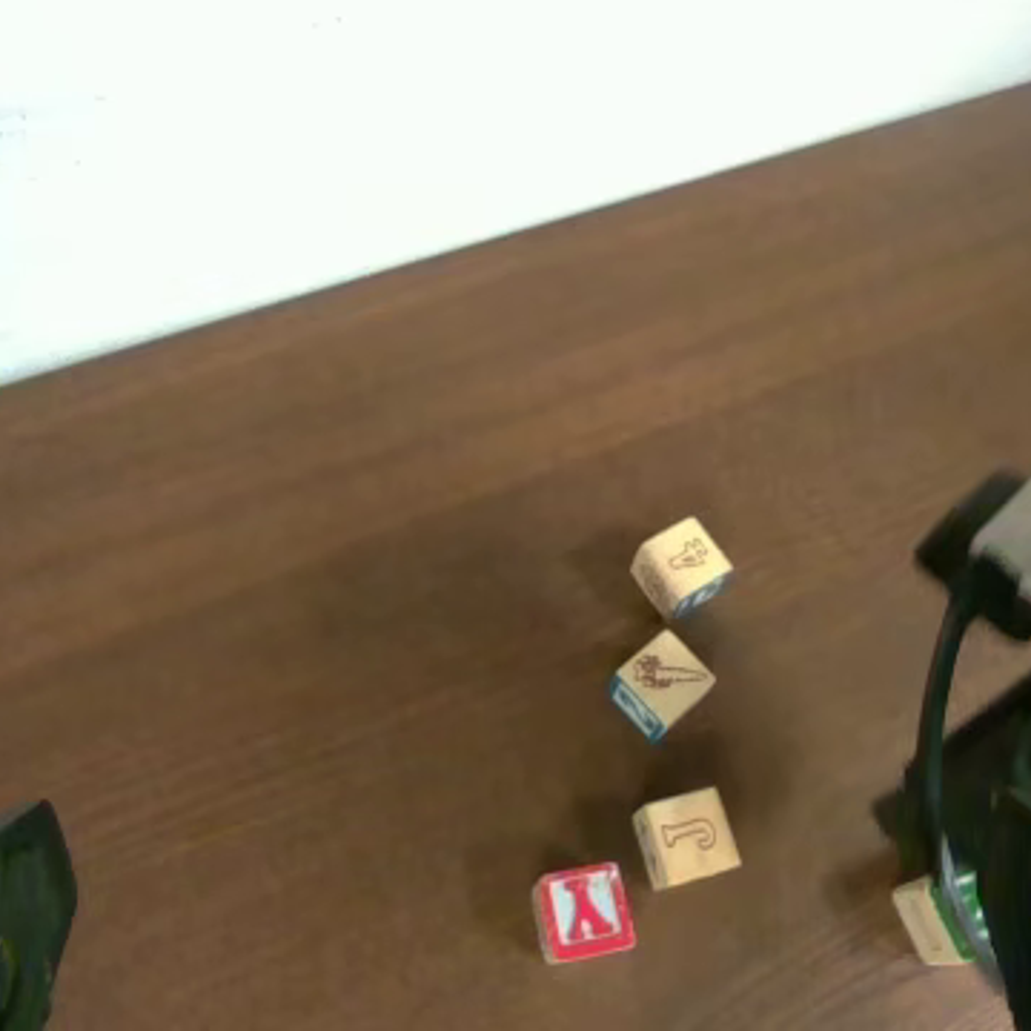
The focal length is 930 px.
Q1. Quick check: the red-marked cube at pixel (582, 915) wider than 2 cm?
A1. yes

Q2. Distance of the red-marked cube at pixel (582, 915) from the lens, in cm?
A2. 33.8 cm

